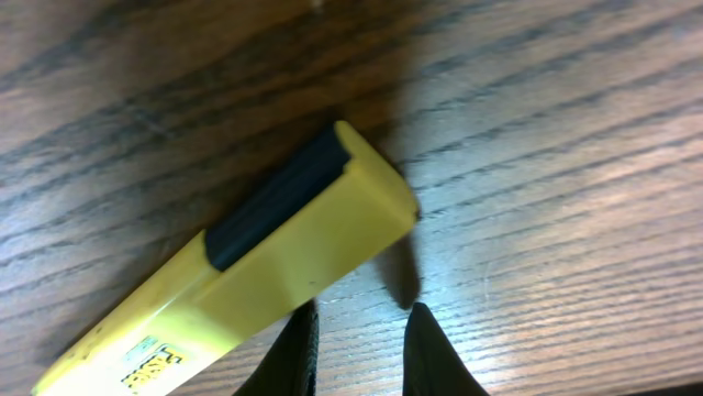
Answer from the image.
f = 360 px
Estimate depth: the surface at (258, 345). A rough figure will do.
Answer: The surface at (258, 345) lies at roughly 10 centimetres from the camera.
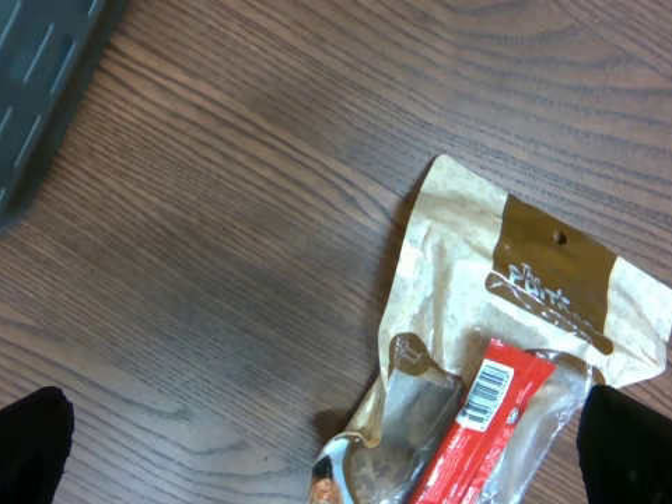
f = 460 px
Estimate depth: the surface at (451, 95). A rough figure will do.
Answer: The surface at (451, 95) lies at roughly 24 centimetres from the camera.
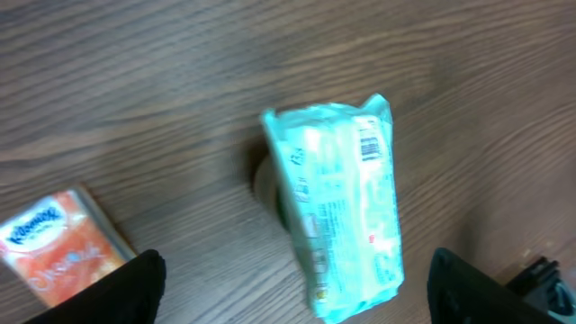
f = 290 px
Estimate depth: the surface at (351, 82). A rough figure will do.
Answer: The surface at (351, 82) lies at roughly 28 centimetres from the camera.
